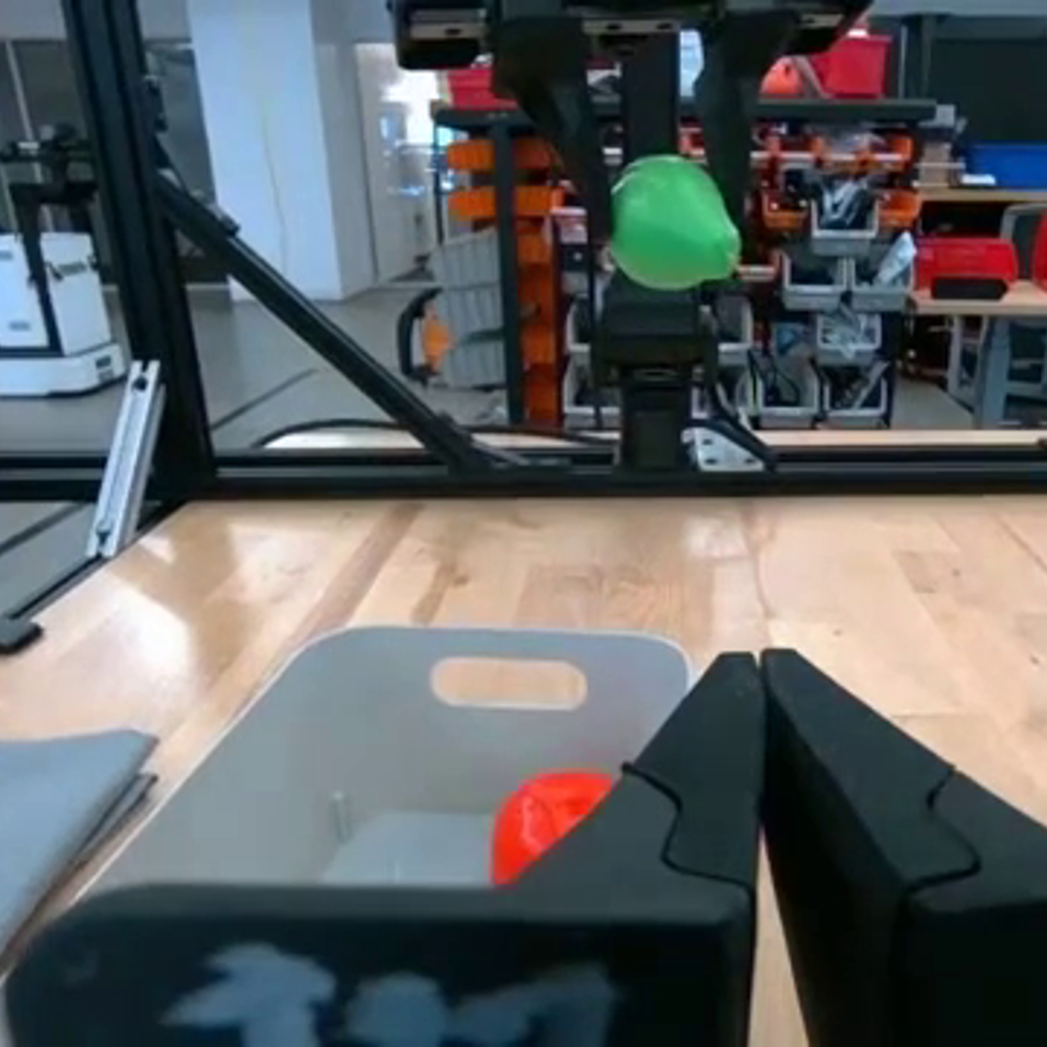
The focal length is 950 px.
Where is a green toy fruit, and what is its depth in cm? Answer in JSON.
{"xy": [673, 231], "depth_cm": 34.4}
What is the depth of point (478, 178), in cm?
246.3
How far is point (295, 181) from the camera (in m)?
4.443
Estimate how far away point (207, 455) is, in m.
0.699
